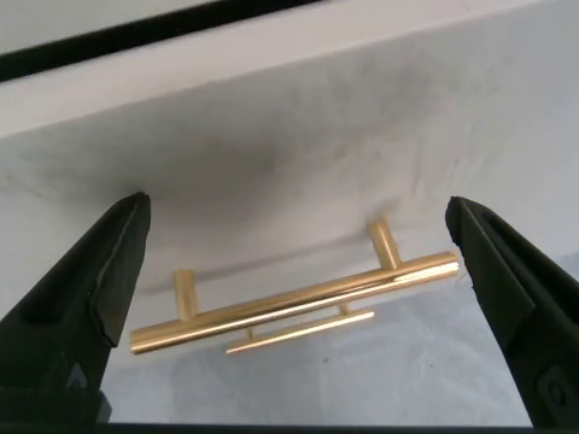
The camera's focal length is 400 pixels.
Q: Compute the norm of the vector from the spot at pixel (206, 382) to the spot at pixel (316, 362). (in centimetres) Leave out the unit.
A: 18.2
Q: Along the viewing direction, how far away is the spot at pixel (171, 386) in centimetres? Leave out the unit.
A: 64.2
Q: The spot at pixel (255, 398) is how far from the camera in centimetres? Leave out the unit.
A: 61.7
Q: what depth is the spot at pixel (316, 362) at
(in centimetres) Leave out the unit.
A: 63.0
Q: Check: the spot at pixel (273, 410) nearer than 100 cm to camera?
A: Yes
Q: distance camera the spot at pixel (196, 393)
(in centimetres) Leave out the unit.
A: 63.2
